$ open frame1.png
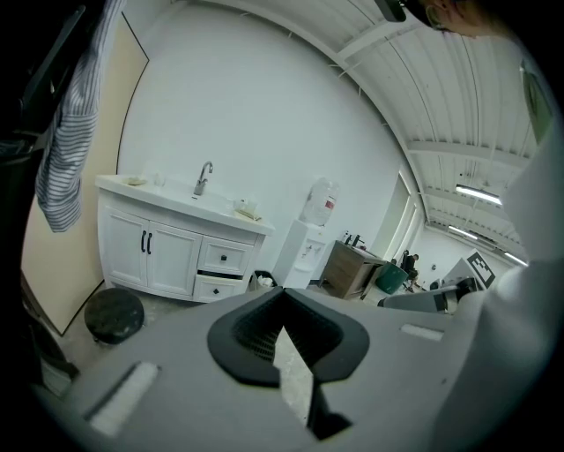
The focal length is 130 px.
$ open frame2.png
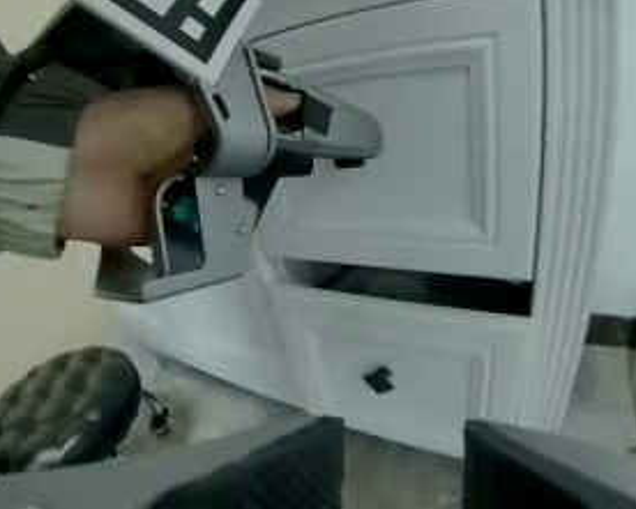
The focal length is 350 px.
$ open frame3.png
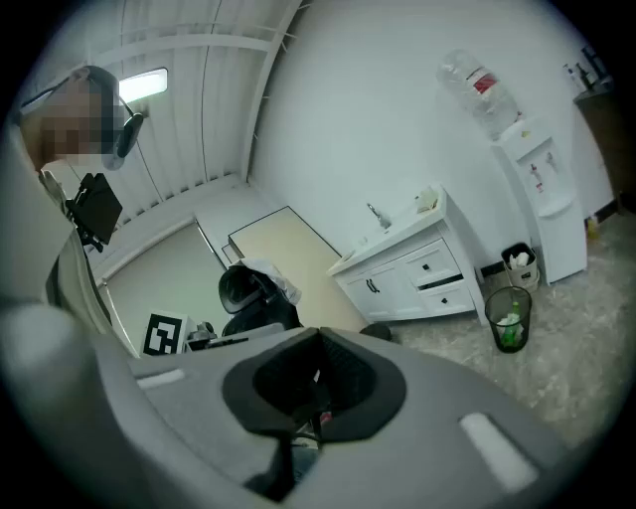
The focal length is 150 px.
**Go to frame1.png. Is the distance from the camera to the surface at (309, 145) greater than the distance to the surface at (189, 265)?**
yes

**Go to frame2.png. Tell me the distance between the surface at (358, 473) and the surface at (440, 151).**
~22.2 in

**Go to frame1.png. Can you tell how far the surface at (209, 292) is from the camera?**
~28.6 in

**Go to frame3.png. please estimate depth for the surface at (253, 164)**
~79.6 in

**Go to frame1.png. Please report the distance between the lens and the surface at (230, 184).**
~40.3 in

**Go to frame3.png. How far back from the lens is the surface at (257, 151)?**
~71.8 in

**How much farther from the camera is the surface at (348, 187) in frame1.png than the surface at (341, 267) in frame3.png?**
15.6 in

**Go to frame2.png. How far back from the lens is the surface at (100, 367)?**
~24.9 in

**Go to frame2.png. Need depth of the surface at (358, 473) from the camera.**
~22.0 in

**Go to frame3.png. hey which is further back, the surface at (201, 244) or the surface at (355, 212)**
the surface at (201, 244)

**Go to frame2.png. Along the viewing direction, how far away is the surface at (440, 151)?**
~9.5 in

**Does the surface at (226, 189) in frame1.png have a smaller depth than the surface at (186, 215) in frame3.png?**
yes

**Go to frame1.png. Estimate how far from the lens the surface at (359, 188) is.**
~64.6 in

